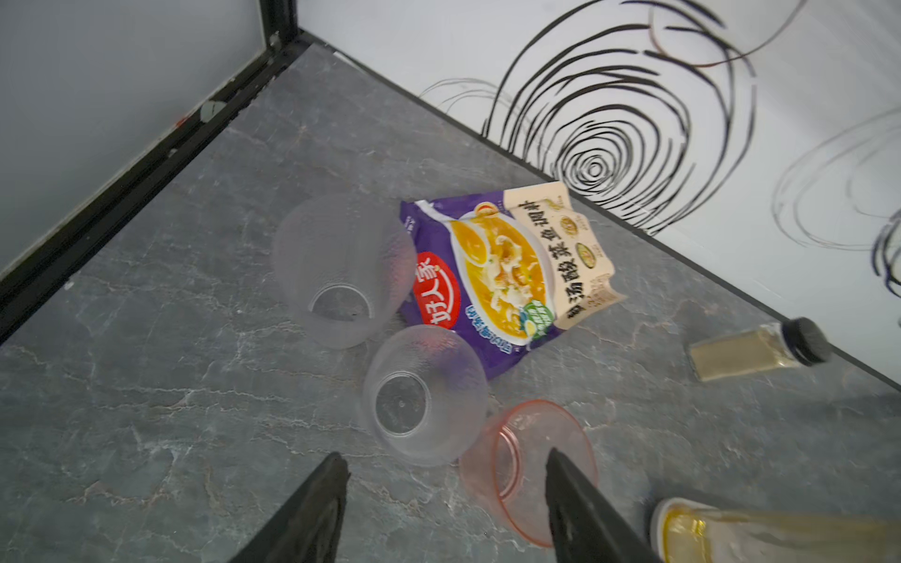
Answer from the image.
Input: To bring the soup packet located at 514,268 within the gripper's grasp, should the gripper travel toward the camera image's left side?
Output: no
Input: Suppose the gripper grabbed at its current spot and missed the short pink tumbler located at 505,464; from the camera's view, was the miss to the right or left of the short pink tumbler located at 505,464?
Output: left
